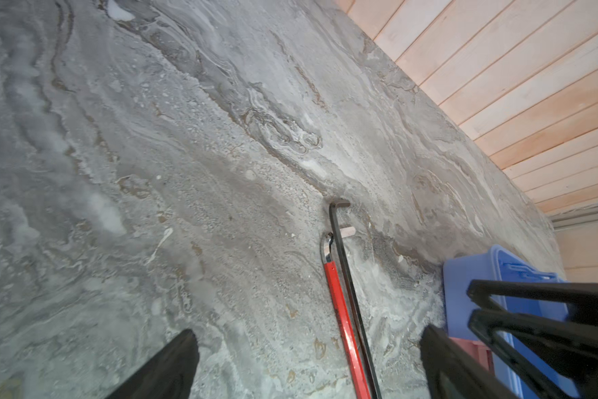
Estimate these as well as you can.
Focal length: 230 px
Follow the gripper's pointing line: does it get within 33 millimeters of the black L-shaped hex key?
No.
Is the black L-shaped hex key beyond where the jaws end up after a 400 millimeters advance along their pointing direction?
No.
